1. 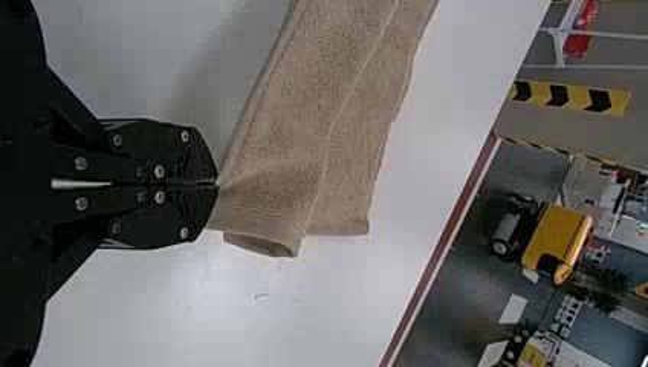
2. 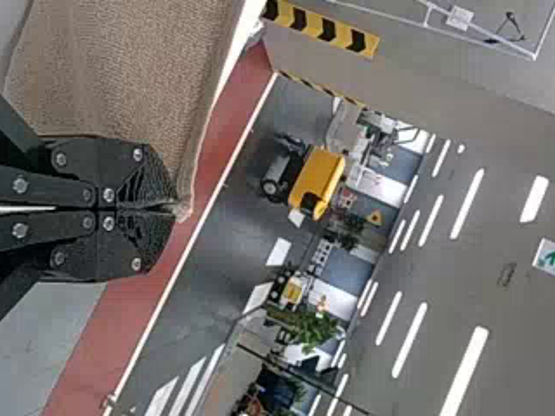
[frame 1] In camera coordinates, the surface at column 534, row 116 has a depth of 7.0 feet.
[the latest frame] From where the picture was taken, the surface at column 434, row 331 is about 16.3 feet away.
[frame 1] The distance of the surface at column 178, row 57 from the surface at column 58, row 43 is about 0.2 feet.
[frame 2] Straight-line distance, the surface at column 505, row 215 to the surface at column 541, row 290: 5.4 feet.
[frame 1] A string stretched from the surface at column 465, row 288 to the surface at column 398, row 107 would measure 12.5 feet.
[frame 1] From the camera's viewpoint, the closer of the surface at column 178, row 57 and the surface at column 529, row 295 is the surface at column 178, row 57.
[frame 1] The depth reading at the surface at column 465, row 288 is 12.0 feet.
